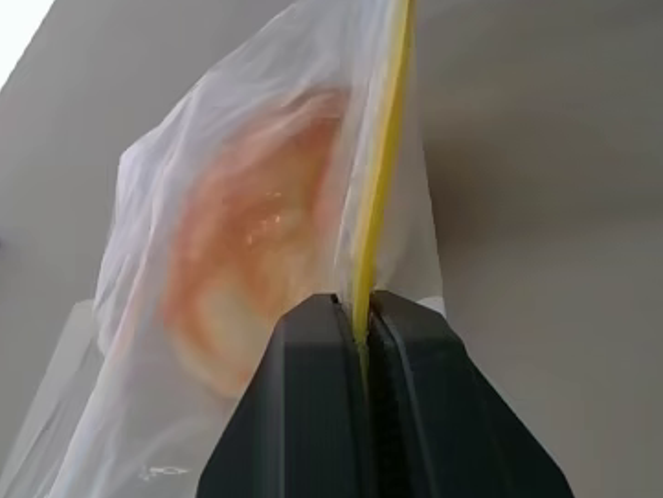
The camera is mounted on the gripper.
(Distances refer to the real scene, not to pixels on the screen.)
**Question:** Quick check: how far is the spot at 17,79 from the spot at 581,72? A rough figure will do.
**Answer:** Approx. 62 cm

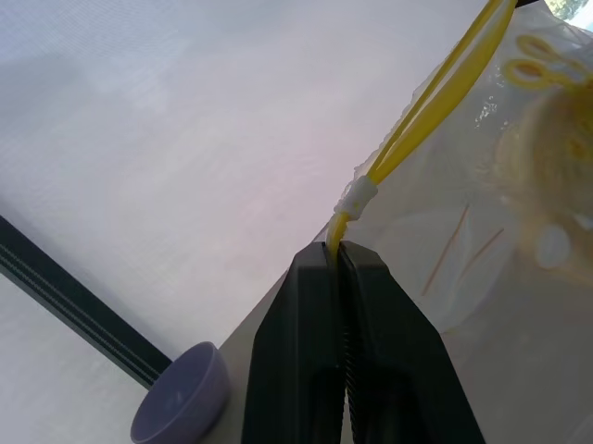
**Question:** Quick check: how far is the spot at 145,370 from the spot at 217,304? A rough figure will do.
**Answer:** Approx. 19 cm

